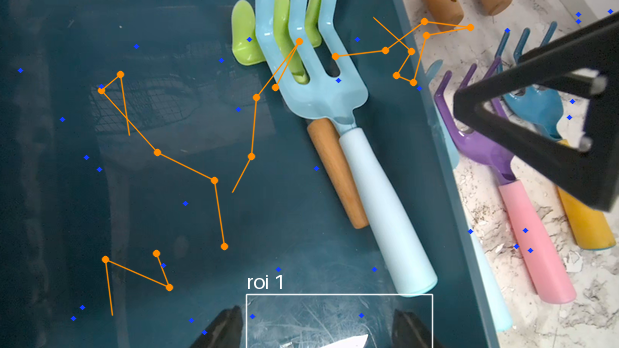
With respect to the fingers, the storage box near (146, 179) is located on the left.
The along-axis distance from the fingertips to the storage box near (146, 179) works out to 8.6 cm.
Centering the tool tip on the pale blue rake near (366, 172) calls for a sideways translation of 3.3 cm right.
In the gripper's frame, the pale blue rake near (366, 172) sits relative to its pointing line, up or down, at 1.5 cm up.
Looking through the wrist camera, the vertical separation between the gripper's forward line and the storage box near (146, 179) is 1.0 cm up.
